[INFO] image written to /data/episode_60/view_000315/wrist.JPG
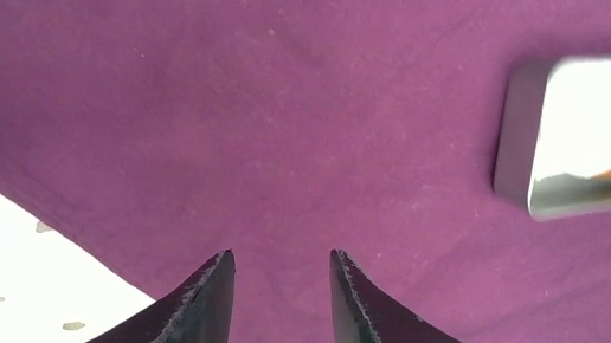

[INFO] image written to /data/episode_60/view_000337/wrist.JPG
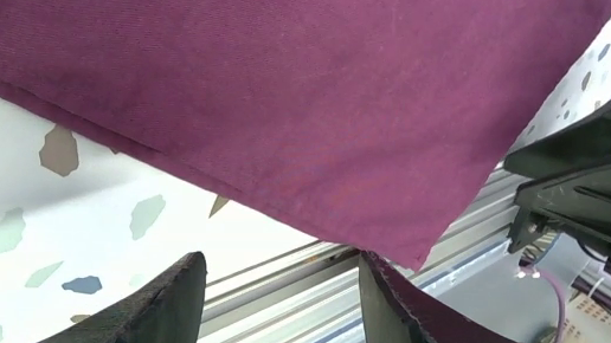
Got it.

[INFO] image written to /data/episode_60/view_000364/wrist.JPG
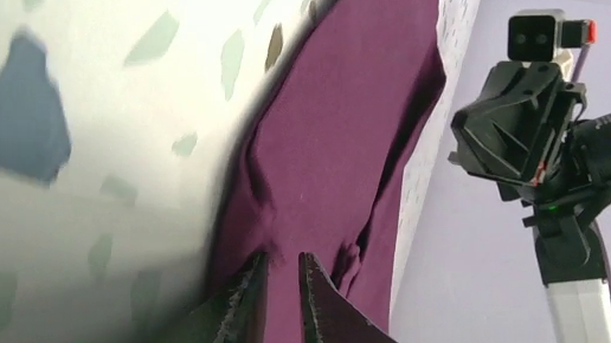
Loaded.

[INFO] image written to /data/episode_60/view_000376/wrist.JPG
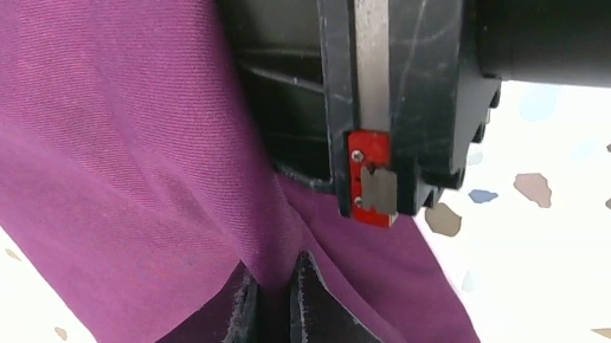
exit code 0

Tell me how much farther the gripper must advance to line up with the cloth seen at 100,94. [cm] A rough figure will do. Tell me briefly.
3 centimetres in the pointing direction.

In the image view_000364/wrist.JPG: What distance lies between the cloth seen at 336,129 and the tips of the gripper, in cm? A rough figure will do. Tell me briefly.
6 centimetres away.

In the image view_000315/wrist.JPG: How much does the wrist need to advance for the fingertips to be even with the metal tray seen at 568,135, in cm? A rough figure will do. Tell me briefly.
About 12 centimetres.

